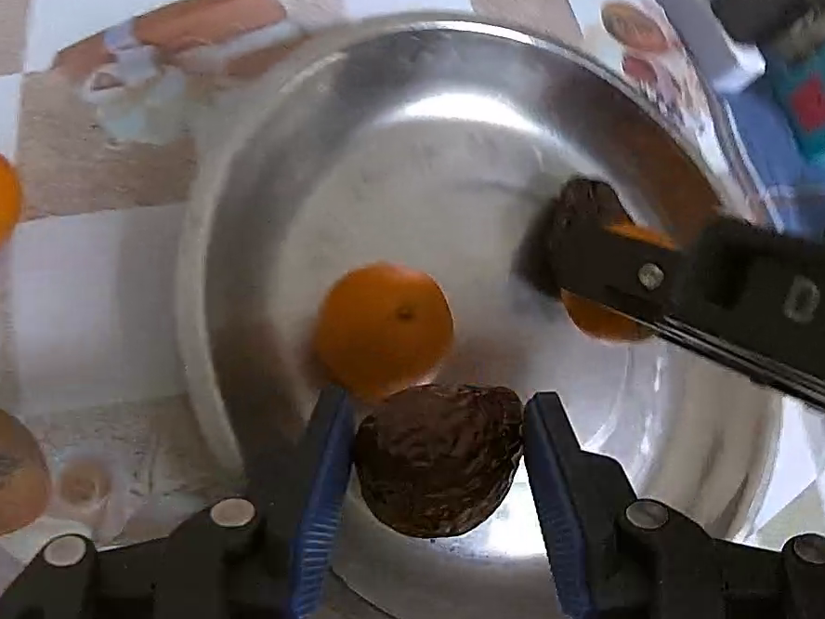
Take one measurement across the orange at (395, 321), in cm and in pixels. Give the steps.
Actual size ≈ 4.0 cm
Opposite edges: (318, 358), (445, 298)
Size in the image = √((445 − 318)² + (358 − 298)²) = 140 px
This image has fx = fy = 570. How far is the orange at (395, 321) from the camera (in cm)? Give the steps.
Depth = focal length × actual size ÷ size in the image = 570 × 4.0 ÷ 140 = 16.3 cm
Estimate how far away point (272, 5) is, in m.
0.211
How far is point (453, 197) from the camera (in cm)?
21.5
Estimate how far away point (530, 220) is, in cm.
22.6
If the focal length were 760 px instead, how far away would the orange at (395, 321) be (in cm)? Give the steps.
Depth = focal length × actual size ÷ size in the image = 760 × 4.0 ÷ 140 = 21.7 cm
